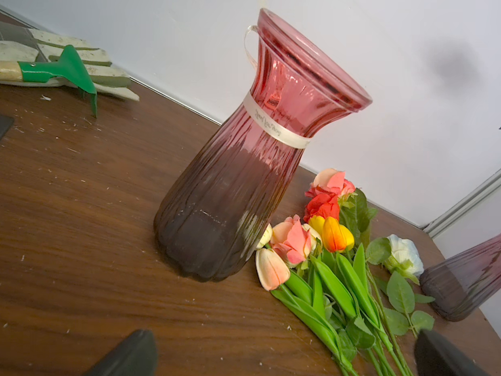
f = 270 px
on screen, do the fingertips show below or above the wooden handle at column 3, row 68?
below
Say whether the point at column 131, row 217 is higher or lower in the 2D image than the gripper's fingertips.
higher
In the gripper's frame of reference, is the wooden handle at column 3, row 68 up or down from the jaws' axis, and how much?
6.1cm up
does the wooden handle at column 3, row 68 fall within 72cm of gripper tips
yes
